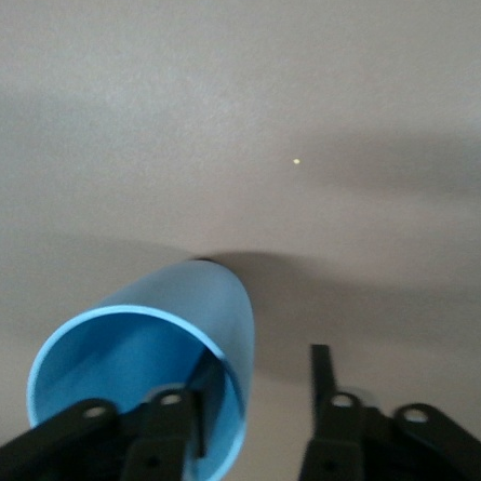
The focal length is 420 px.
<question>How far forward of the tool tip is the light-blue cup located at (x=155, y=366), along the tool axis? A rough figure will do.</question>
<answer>About 56 millimetres along the axis.</answer>
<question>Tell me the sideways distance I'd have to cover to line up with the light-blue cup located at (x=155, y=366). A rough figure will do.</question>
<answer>Roughly 63 millimetres to the left.</answer>
